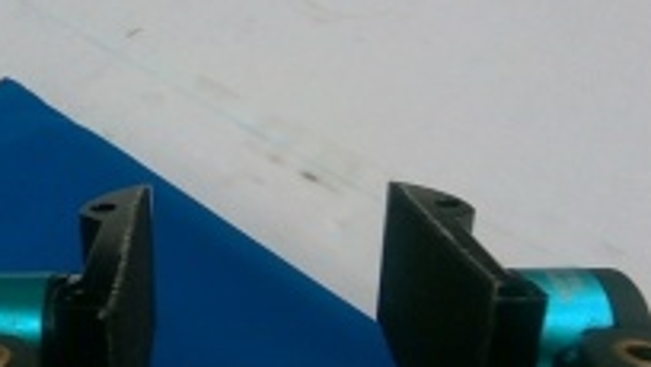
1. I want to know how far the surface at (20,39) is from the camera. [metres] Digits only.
0.249
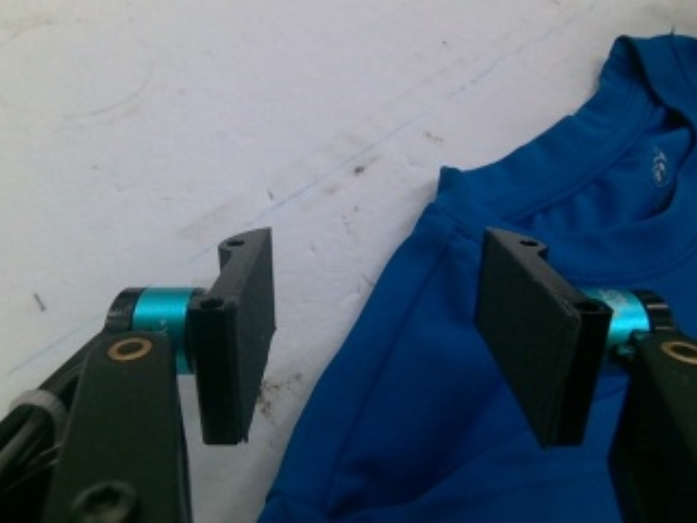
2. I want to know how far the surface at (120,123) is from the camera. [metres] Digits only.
0.145
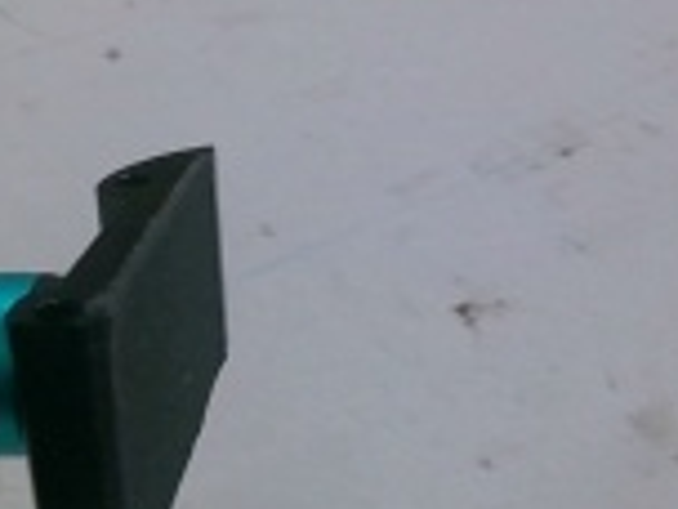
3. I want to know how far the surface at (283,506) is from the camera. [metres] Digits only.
0.199
